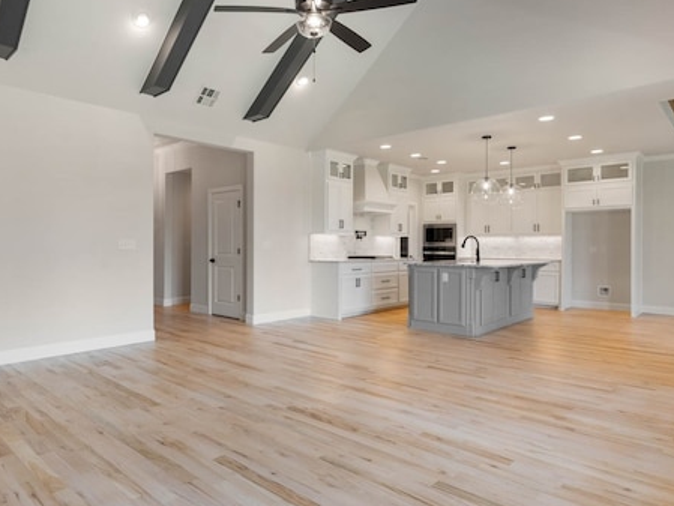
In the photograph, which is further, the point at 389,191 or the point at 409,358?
the point at 389,191

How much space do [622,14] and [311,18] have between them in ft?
10.6

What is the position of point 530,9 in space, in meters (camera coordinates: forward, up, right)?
(5.21, 2.58, 2.02)

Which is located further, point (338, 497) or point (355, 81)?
point (355, 81)

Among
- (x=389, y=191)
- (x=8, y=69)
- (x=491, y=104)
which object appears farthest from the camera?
(x=389, y=191)

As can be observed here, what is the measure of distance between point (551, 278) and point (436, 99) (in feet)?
16.0

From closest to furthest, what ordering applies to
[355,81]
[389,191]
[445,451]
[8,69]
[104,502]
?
[104,502], [445,451], [8,69], [355,81], [389,191]

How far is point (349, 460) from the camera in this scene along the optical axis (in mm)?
2614

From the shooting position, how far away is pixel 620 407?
12.0 feet

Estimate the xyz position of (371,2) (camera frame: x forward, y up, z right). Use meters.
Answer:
(3.49, 1.85, 0.24)

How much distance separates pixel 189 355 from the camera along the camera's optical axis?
4.92 m

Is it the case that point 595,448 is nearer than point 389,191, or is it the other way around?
point 595,448

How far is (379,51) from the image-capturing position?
647cm

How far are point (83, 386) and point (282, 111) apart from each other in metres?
4.49

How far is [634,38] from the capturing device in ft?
15.8

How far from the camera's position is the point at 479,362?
4909 mm

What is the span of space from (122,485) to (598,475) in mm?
2419

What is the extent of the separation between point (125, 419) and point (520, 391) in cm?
306

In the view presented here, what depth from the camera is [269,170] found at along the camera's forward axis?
7.20 m

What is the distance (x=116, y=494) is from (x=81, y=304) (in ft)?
11.1

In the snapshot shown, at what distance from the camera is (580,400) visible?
12.5 feet

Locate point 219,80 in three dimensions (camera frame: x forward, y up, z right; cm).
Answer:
(559, 212, -145)

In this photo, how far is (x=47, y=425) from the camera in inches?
114
